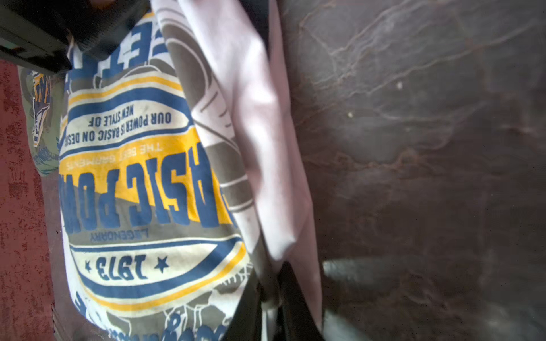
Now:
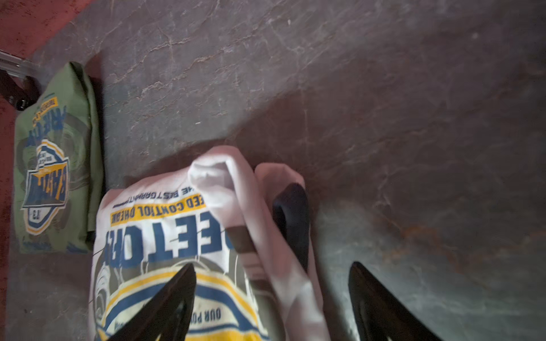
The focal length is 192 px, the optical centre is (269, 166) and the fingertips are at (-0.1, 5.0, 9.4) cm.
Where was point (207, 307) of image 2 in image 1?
[155, 110]
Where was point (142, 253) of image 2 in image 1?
[96, 68]
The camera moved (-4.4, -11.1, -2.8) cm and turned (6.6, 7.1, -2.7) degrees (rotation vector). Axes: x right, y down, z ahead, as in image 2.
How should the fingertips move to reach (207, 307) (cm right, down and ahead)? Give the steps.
Match in image 1: (155, 110)
Lens distortion: small
With the camera's turn undone = (155, 110) rotated by (-6.6, -7.1, 2.7) degrees = (127, 124)
Parallax in y = 124 - 307 = -183 px
Pixels from centre = 124 - 166 = -42 px
Depth = (focal length · move down - pixels from centre · move ahead) / parallax = (192 · (-11.1) - (-42) · (-2.8)) / (-183) = (-2131.2 - 117.6) / (-183) = -2248.8 / (-183) = 12.3 cm
Right of the camera ≈ -4.0 cm
Down from the camera ≈ 8.5 cm
Offset = (right, down, depth) - fingertips = (-4.0, 8.5, 12.3) - (-0.1, 5.0, 9.4) = (-3.9, 3.5, 2.9) cm
Between the fingers? no
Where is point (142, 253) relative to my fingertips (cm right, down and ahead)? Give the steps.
Match in image 1: (96, 68)
Lens distortion: small
With the camera's turn undone = (96, 68) rotated by (-6.6, -7.1, 2.7) degrees = (64, 75)
Parallax in y = 75 - 253 = -178 px
Pixels from centre = 75 - 166 = -91 px
Depth = (focal length · move down - pixels from centre · move ahead) / parallax = (192 · (-11.1) - (-91) · (-2.8)) / (-178) = (-2131.2 - 254.8) / (-178) = -2386 / (-178) = 13.4 cm
Right of the camera ≈ -8.9 cm
Down from the camera ≈ 5.7 cm
Offset = (right, down, depth) - fingertips = (-8.9, 5.7, 13.4) - (-0.1, 5.0, 9.4) = (-8.8, 0.7, 4.0) cm
Between the fingers? no
